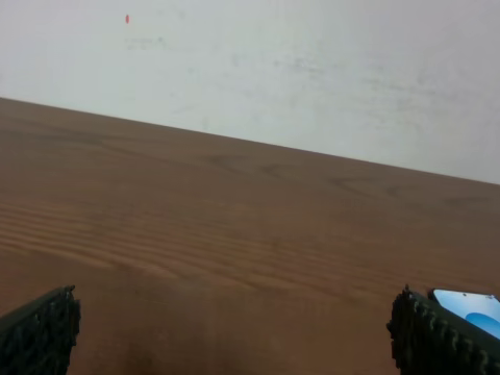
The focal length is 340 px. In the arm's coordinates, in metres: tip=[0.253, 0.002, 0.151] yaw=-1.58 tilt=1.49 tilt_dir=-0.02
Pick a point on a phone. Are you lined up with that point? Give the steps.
Phone: at (479, 308)
Spot straight below the gripper: below the image
Gap right in the image ≈ 0.277 m
Gap up in the image ≈ 0.164 m
Image right, in the arm's axes = (cos(yaw), sin(yaw)) = (cos(-1.58), sin(-1.58)) = (-0.009, -1.000)
Image up, in the arm's axes = (-sin(yaw), cos(yaw)) = (1.000, -0.009)
Move = gap right × image right + gap up × image up = 0.277 × (-0.009, -1.000) + 0.164 × (1.000, -0.009) = (0.162, -0.278) m
Goal = tip + move = (0.253, 0.002) + (0.162, -0.278) = (0.415, -0.276) m
Distance to move = √(0.162² + (-0.278)²) = 0.322 m
Lined up (within 0.02 m)? 0.322 ≥ 0.02, so no
